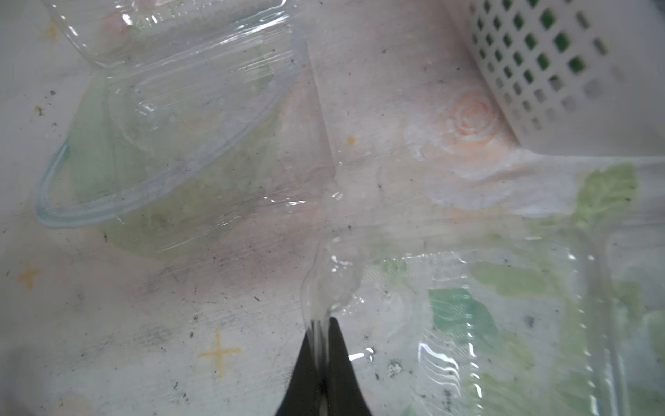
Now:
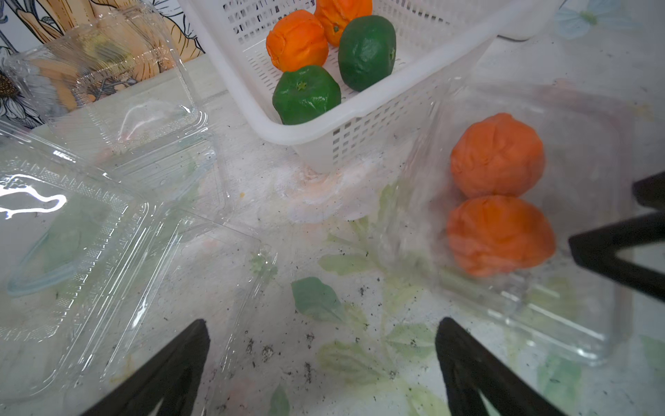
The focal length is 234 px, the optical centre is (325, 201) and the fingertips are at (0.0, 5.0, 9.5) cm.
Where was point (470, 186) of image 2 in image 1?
out of view
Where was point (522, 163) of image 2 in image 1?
out of view
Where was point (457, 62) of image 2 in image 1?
out of view
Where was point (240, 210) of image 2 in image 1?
[350, 166]
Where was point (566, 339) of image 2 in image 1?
out of view
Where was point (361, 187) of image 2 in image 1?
[551, 165]
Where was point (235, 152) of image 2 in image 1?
[335, 58]
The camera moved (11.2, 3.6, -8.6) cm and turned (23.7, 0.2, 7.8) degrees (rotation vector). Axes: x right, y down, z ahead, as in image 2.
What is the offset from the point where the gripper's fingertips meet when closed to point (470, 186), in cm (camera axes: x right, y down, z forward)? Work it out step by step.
Same point in image 1: out of view, so can't triangulate
Depth ≈ 19.9 cm
Right of the camera = (x − centre x) × depth ÷ focal length = (470 − 325) × 19.9 ÷ 234 = 12.3 cm
Down from the camera = (y − centre y) × depth ÷ focal length = (186 − 201) × 19.9 ÷ 234 = -1.3 cm
Offset = (right, down, depth) − fingertips = (12.3, -1.3, 19.9) − (0.0, 5.0, 9.5) = (12.3, -6.3, 10.4) cm
Between the fingers? no
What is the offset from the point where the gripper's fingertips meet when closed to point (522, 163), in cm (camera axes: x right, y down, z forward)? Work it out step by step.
Same point in image 1: out of view, so can't triangulate
Depth ≈ 17.5 cm
Right of the camera ≈ 14.8 cm
Down from the camera ≈ -2.6 cm
Offset = (right, down, depth) − fingertips = (14.8, -2.6, 17.5) − (0.0, 5.0, 9.5) = (14.8, -7.6, 8.0) cm
Between the fingers? no
